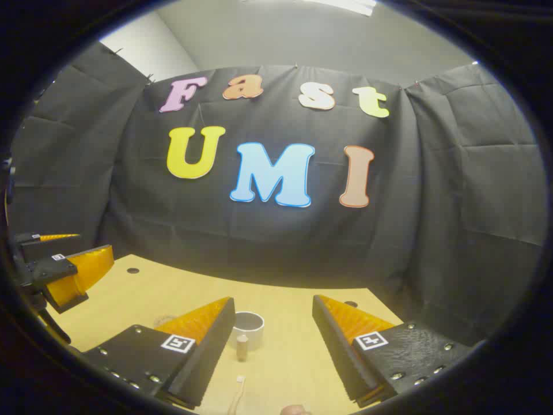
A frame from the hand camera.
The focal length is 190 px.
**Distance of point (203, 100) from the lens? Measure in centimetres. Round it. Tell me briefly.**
The z-distance from the camera to point (203, 100) is 112 cm.

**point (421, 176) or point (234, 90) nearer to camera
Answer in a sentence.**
Of point (421, 176) and point (234, 90), nearest the camera position is point (421, 176).

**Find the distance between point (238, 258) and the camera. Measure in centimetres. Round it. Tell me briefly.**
The image puts point (238, 258) at a depth of 101 cm.

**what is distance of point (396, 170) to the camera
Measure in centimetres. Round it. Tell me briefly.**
The image puts point (396, 170) at a depth of 97 cm.

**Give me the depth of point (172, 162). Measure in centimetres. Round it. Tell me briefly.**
The z-distance from the camera to point (172, 162) is 101 cm.

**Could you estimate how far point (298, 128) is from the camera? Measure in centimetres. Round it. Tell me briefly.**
In camera coordinates, point (298, 128) has a depth of 108 cm.

